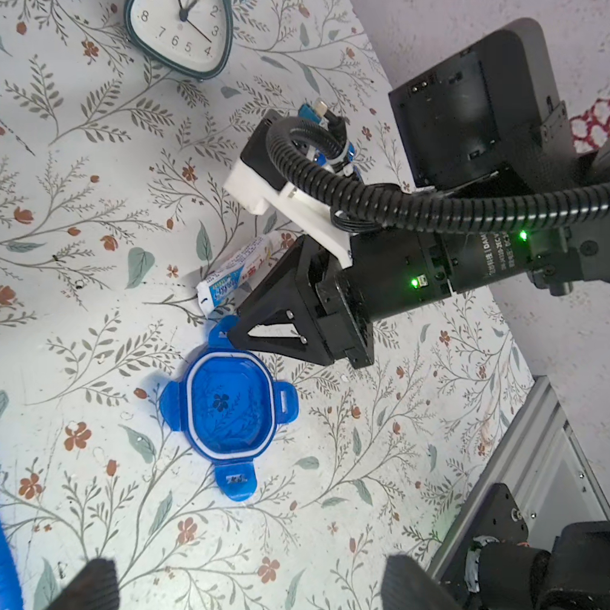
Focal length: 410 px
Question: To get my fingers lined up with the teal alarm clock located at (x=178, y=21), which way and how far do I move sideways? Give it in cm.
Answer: Left: 6.6 cm

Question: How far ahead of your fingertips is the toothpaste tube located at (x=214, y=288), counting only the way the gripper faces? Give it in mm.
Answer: Around 240 mm

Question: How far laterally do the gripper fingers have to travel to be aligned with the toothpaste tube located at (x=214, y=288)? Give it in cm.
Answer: Left: 3.7 cm

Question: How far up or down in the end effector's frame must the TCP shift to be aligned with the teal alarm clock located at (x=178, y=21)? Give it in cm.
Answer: Up: 15.9 cm

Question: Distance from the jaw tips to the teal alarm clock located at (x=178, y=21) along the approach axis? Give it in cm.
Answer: Around 33.7 cm

